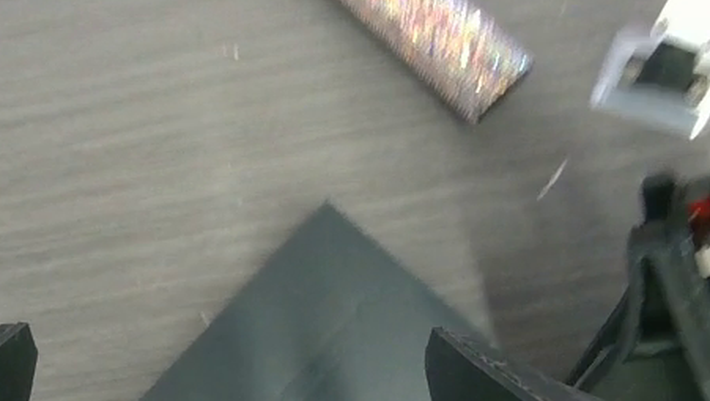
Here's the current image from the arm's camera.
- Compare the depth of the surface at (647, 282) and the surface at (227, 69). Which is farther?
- The surface at (227, 69)
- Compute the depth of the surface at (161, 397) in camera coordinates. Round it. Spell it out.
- Eleven inches
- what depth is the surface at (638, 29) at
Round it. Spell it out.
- Sixteen inches
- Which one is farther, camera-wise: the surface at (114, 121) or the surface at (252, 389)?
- The surface at (114, 121)
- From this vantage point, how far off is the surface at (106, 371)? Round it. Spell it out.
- Twelve inches
